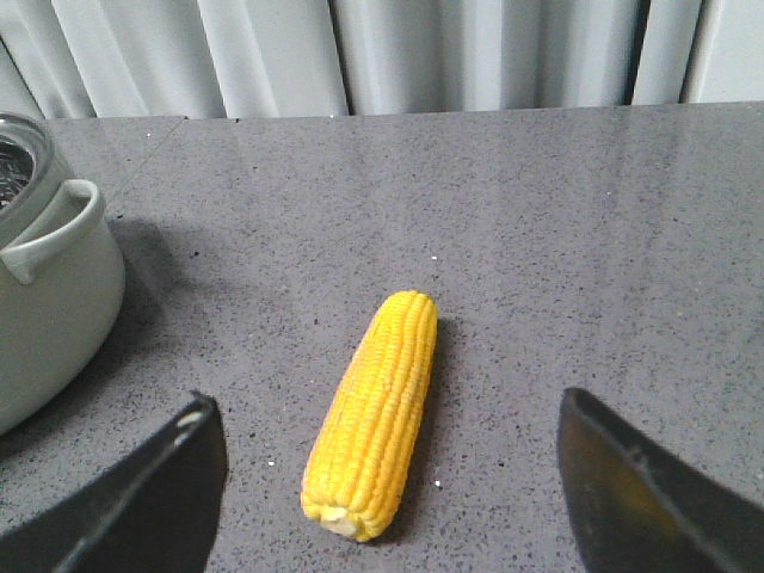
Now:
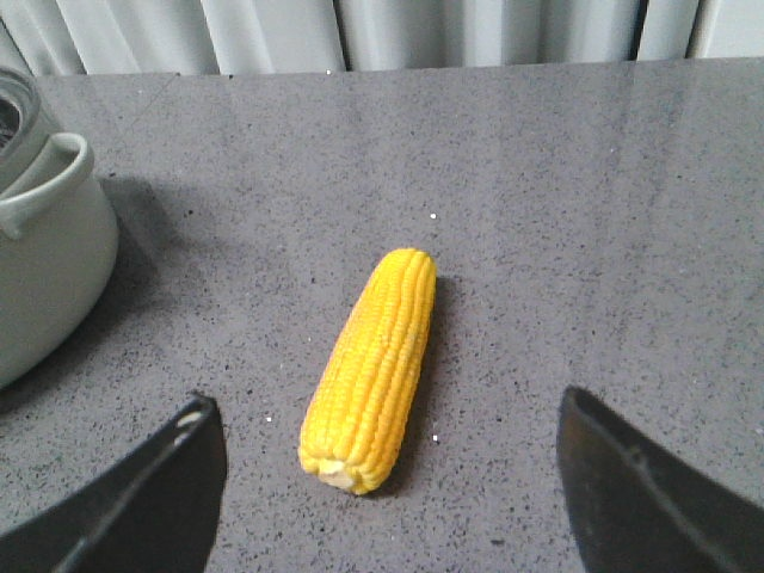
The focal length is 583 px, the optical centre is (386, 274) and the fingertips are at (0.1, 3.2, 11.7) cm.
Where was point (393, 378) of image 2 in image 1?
[395, 422]
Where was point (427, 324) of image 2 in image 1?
[429, 366]
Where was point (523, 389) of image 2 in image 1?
[525, 433]
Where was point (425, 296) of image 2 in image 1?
[427, 339]
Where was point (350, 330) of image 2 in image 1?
[352, 372]
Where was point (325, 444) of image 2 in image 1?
[327, 490]
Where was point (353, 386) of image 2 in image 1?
[356, 430]
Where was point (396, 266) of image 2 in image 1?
[398, 309]
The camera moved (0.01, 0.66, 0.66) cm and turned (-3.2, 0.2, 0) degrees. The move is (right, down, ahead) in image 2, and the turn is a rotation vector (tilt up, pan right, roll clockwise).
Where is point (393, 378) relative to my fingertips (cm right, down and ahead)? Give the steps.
In image 1: (395, 422)
Lens distortion: small
Corrected for the turn = (395, 422) rotated by (3.2, -0.2, 0) degrees = (393, 388)
Disparity in y = 388 - 378 = 10 px
Pixels from centre = 388 - 274 = 114 px
Depth = (focal length · move down - pixels from centre · move ahead) / disparity = (583 · 0.66 - 114 · 0.66) / 10 = (384.78 - 75.24) / 10 = 309.54 / 10 = 31.0 cm
Right of the camera = (x - centre x) · depth / focal length = (393 - 386) · 31.0 / 583 = 0.4 cm
Down from the camera = (y - centre y) · depth / focal length = (378 - 274) · 31.0 / 583 = 5.5 cm
Offset = (right, down, depth) - fingertips = (0.4, 5.5, 31.0) - (0.1, 3.2, 11.7) = (0.3, 2.3, 19.3) cm
Between the fingers? no
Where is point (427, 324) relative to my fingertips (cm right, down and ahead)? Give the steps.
In image 1: (429, 366)
Lens distortion: small
Corrected for the turn = (429, 366) rotated by (3.2, -0.2, 0) degrees = (427, 333)
Disparity in y = 333 - 324 = 9 px, too small to triangulate
Estimated depth ≈ 34.7 cm
Right of the camera = (x - centre x) · depth / focal length = (427 - 386) · 34.7 / 583 = 2.4 cm
Down from the camera = (y - centre y) · depth / focal length = (324 - 274) · 34.7 / 583 = 3.0 cm
Offset = (right, down, depth) - fingertips = (2.4, 3.0, 34.7) - (0.1, 3.2, 11.7) = (2.3, -0.2, 23.0) cm
Between the fingers? no
